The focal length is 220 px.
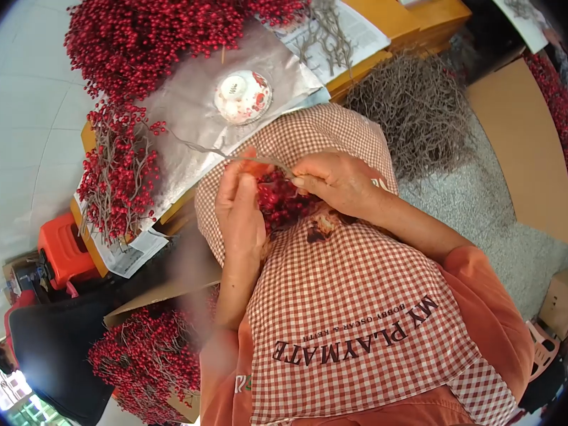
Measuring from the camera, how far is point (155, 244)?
71.1cm

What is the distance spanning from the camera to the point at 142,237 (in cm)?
67.5

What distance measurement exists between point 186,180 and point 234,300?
28.4 cm

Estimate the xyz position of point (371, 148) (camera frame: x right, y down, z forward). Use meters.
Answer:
(0.232, -0.169, 0.524)

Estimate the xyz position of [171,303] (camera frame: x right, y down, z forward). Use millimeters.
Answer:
(-456, 369, 748)

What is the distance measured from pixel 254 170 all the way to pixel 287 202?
114 mm

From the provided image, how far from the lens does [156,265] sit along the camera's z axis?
44.51 inches

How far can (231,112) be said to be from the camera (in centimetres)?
35.7

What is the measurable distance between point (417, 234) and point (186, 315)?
2.009 ft

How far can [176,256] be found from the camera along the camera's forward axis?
3.576 ft

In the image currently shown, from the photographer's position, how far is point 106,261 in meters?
0.739

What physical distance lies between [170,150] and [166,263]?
90.0cm

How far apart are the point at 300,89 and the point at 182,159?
29.0cm

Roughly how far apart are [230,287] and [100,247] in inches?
33.50

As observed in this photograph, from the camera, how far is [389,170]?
0.539 m

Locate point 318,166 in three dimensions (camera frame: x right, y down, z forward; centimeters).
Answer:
(4.0, -5.4, 24.8)

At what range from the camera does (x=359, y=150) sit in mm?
507

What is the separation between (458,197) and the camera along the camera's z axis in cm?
77.0
